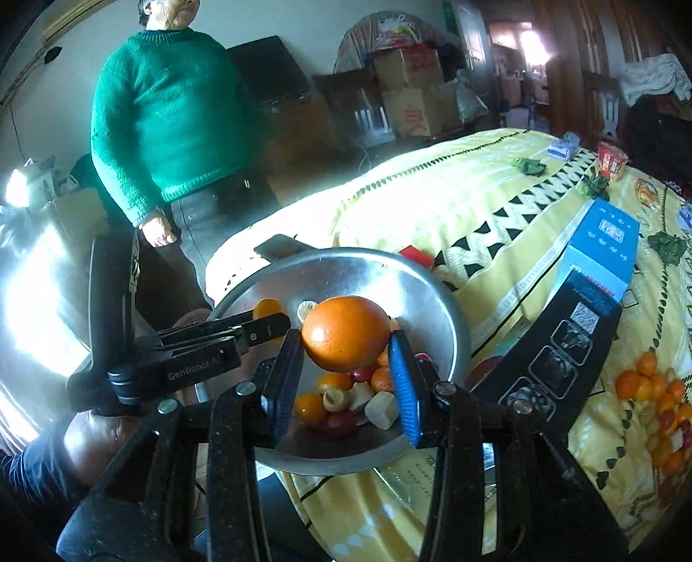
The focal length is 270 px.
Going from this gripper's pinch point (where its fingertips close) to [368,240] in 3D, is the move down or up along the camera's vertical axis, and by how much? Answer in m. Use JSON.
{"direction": "up", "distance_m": 0.102}

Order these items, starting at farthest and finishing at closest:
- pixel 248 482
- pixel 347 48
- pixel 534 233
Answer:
pixel 347 48
pixel 534 233
pixel 248 482

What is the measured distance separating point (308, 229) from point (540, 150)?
900 mm

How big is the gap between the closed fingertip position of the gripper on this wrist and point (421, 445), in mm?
69

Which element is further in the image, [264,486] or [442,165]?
[442,165]

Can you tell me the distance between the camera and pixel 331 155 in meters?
1.271

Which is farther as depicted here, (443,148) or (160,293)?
(160,293)

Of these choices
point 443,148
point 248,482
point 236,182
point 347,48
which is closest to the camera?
point 248,482

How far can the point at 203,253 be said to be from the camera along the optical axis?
664 millimetres

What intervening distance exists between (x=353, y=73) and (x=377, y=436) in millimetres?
1900

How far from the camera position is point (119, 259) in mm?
109

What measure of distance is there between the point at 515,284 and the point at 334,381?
295mm

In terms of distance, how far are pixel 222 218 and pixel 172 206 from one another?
0.483 feet

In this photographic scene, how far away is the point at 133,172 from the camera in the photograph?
1.512 feet

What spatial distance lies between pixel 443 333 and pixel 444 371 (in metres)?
0.046

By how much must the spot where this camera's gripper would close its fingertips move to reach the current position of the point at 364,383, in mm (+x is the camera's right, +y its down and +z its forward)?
(23, 78, 133)

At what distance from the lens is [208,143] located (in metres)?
0.538

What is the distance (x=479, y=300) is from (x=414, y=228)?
217 millimetres

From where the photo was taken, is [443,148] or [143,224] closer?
[143,224]

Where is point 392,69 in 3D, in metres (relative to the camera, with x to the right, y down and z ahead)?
(0.322, -1.301, 1.293)

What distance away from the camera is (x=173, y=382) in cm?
11.2

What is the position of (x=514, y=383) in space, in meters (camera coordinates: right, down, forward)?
(0.107, 0.068, 0.130)

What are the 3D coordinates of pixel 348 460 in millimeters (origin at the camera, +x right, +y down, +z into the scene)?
(5, 137, 161)

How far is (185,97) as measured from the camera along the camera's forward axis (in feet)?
1.467

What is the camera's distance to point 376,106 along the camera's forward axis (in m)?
1.489

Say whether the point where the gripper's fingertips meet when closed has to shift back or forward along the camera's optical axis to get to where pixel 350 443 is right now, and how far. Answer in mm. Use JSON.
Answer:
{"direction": "forward", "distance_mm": 89}

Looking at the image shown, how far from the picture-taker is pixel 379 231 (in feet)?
1.712
